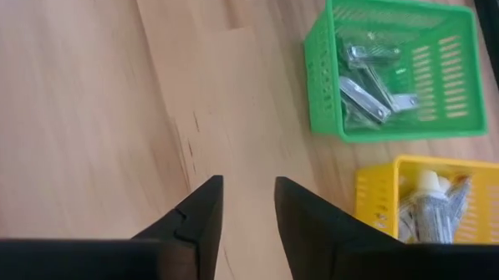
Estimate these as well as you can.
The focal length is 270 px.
<question>Lateral offset direction of the yellow basket at [384, 180] relative to the TCP: left or right?</question>
<answer>Right.</answer>
<question>If I want the fingers aimed exactly at the green basket at [430, 28], how do I shift them without going forward, in millimeters?</question>
<answer>Right by 181 mm and up by 64 mm.</answer>
<question>How far forward until the jaws are level with the yellow basket at [384, 180], in millimeters?</question>
<answer>92 mm.</answer>
<question>What is the distance between the camera and the green basket at [430, 28], in millimeters?</question>
<answer>256 mm.</answer>
